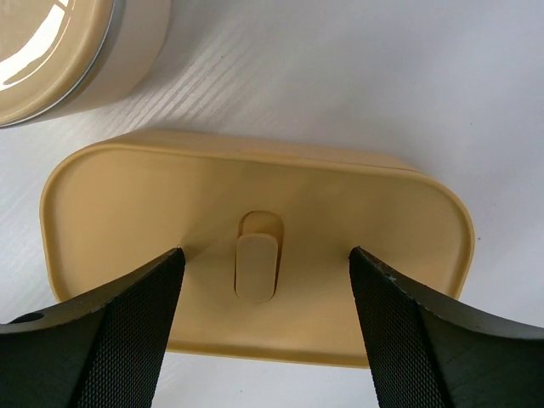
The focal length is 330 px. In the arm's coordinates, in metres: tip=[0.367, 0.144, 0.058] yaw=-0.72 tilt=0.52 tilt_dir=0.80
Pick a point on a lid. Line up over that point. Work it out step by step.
Lid: at (267, 217)
Going straight down, the gripper lands at: (263, 252)
Error right in the image ≈ 0.001 m
Error up in the image ≈ 0.018 m
Image right, in the arm's axes = (cos(yaw), sin(yaw)) = (cos(-0.72), sin(-0.72)) = (0.752, -0.659)
Image up, in the arm's axes = (-sin(yaw), cos(yaw)) = (0.659, 0.752)
Move = error right × image right + error up × image up = 0.001 × (0.752, -0.659) + 0.018 × (0.659, 0.752) = (0.013, 0.013) m
Target = tip + move = (0.367, 0.144) + (0.013, 0.013) = (0.380, 0.157) m
Distance to move = √(0.013² + 0.013²) = 0.018 m
Already lined up (within 0.02 m)? 0.018 < 0.02, so yes
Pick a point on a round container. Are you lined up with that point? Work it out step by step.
Round container: at (74, 55)
Going straight down, the gripper lands at: (263, 252)
Error right in the image ≈ -0.055 m
Error up in the image ≈ 0.078 m
Image right, in the arm's axes = (cos(yaw), sin(yaw)) = (cos(-0.72), sin(-0.72)) = (0.752, -0.659)
Image up, in the arm's axes = (-sin(yaw), cos(yaw)) = (0.659, 0.752)
Move = error right × image right + error up × image up = -0.055 × (0.752, -0.659) + 0.078 × (0.659, 0.752) = (0.010, 0.095) m
Target = tip + move = (0.367, 0.144) + (0.010, 0.095) = (0.377, 0.239) m
Distance to move = √(0.010² + 0.095²) = 0.096 m
Lined up (within 0.02 m)? 0.096 ≥ 0.02, so no
